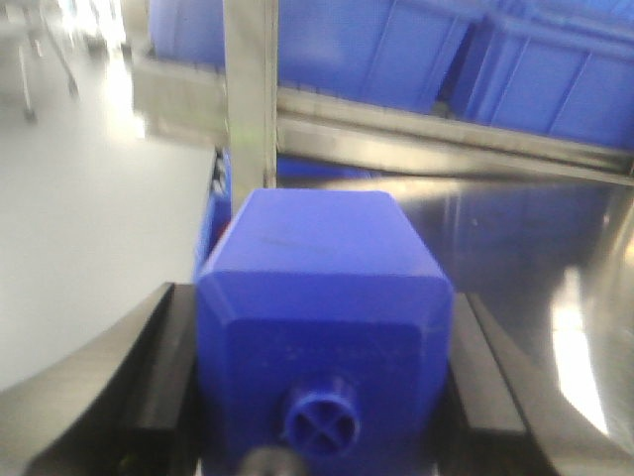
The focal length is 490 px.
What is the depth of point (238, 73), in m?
0.587
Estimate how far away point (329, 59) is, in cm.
72.3
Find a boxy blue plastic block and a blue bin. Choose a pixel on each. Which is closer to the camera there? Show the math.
Boxy blue plastic block: at (324, 297), depth ≈ 7.8 cm
Blue bin: at (545, 79), depth ≈ 72.2 cm
Depths: 7.8 < 72.2
Closer to the camera: boxy blue plastic block
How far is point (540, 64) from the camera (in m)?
0.708
